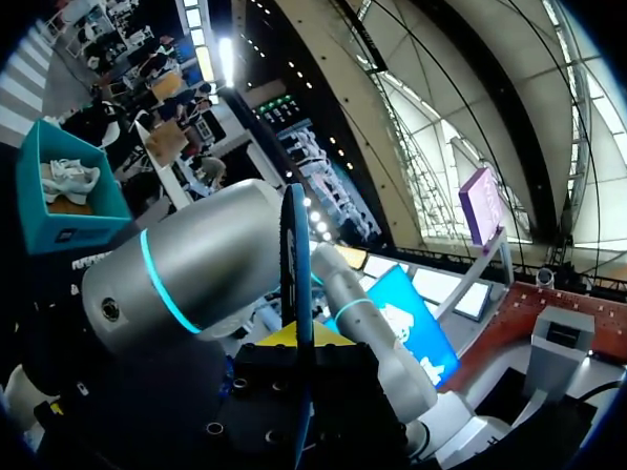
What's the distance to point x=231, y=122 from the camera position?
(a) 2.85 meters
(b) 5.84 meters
b
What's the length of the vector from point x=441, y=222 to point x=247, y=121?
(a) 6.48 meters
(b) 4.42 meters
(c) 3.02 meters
a
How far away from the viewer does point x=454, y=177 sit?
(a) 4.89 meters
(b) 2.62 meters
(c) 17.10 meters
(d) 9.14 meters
a
